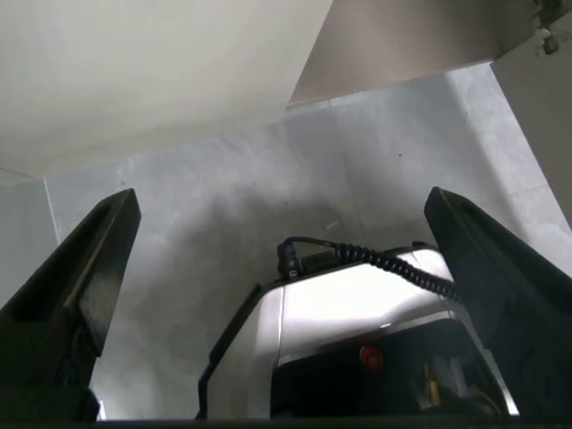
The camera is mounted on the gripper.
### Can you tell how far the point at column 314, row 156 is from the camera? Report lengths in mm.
Maybe 750 mm.

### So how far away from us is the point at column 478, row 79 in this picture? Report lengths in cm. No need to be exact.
It's 82 cm away.

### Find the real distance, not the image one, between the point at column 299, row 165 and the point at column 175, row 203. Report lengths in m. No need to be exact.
It comes to 0.24 m.

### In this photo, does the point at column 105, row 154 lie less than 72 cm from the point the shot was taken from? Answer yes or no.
yes

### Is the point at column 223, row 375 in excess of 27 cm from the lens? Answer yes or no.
yes

